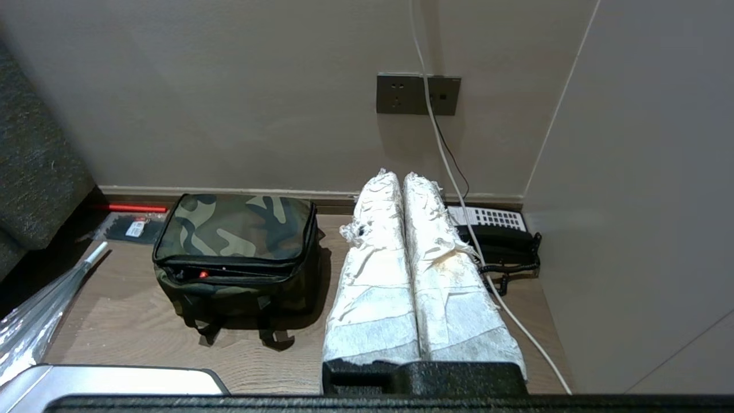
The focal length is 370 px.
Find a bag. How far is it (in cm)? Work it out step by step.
Location: (235, 250)
Edges: (234, 316), (239, 195)
Size in the image = sqrt((239 - 234)**2 + (316 - 195)**2) = 121 px
Actual size ~ 26.2 cm
Depth = focal length * actual size / size in the image = 370 * 26.2 / 121 = 80.1 cm
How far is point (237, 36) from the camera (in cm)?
72.9
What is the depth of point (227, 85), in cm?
80.3
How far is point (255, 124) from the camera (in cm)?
87.2
